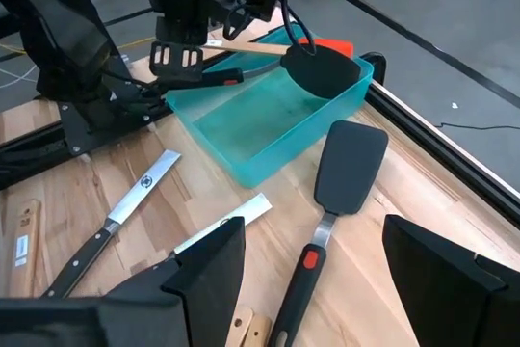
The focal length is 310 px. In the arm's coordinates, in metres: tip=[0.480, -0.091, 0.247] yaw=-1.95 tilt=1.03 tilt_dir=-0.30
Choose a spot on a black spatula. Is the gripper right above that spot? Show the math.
Black spatula: pixel (355, 144)
Spot straight below the gripper: below the image
Error right in the image ≈ 0.048 m
Error up in the image ≈ 0.226 m
Image right, in the arm's axes = (cos(yaw), sin(yaw)) = (cos(-1.95), sin(-1.95)) = (-0.370, -0.929)
Image up, in the arm's axes = (-sin(yaw), cos(yaw)) = (0.929, -0.370)
Move = error right * image right + error up * image up = 0.048 * (-0.370, -0.929) + 0.226 * (0.929, -0.370) = (0.192, -0.128) m
Target = tip + move = (0.480, -0.091) + (0.192, -0.128) = (0.672, -0.219) m
Distance to move = sqrt(0.192^2 + (-0.128)^2) = 0.231 m
Lined up (within 0.02 m)? 0.231 >= 0.02, so no
